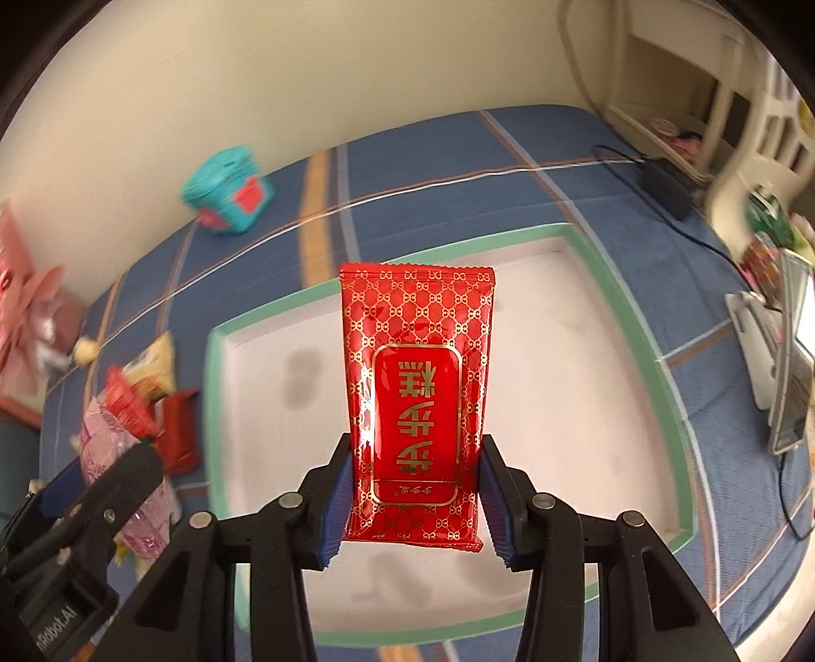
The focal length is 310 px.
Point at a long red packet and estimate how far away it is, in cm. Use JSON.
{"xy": [417, 327], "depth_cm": 10.2}
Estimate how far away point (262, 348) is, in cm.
22.9
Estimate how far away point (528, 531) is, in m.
0.069
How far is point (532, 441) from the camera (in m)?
0.172
